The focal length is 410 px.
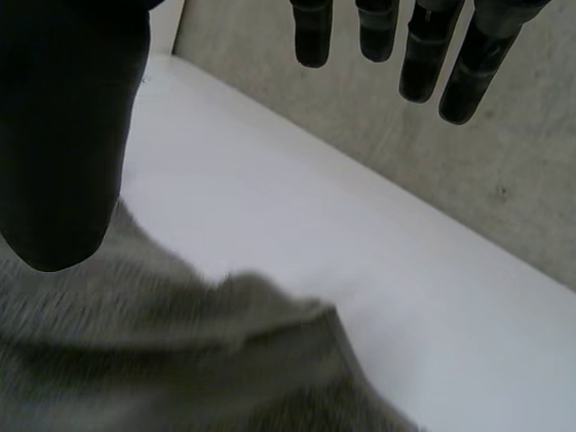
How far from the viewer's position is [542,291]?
1.744ft

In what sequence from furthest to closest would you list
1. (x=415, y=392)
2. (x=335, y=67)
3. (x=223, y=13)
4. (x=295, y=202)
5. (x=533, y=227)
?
1. (x=223, y=13)
2. (x=335, y=67)
3. (x=533, y=227)
4. (x=295, y=202)
5. (x=415, y=392)

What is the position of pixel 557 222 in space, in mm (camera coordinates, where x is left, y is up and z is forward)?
(-387, -9, 568)

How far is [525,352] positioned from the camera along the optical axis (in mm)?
396

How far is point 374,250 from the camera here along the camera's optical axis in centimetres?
46.5

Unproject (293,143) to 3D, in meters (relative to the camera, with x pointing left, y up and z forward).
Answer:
(-0.009, 0.126, 0.694)

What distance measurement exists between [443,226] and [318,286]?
314 millimetres

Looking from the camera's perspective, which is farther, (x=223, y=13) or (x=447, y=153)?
(x=223, y=13)

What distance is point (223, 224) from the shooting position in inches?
15.96

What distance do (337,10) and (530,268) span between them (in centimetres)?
53.3

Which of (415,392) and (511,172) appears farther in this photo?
(511,172)

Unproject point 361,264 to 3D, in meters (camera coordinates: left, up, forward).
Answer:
(-0.079, -0.051, 0.431)

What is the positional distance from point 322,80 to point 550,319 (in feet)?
1.733

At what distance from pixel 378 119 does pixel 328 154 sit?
107mm

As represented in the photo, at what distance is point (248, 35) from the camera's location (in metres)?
0.830

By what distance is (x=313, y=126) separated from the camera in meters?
0.775

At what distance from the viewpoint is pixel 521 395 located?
338 mm

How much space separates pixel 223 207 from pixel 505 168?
0.432 meters

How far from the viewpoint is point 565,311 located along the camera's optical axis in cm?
50.4

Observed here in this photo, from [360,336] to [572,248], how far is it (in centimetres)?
41.6

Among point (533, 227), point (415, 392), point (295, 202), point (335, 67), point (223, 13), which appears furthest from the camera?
point (223, 13)

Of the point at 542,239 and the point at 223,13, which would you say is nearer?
the point at 542,239

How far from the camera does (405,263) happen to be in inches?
18.34
